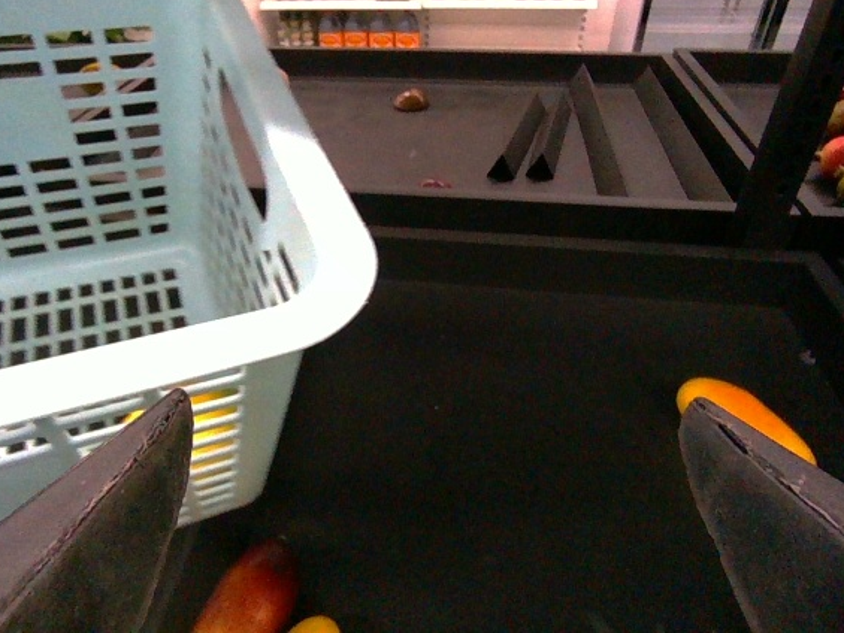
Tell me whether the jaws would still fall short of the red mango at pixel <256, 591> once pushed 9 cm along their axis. yes
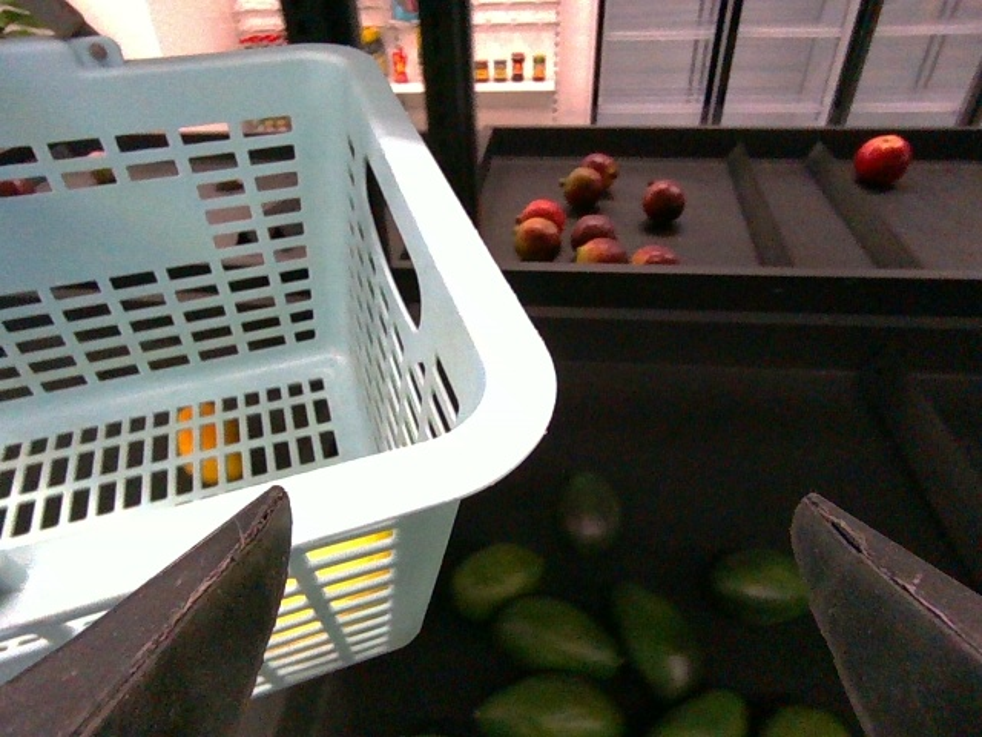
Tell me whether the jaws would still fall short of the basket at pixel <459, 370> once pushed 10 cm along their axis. no
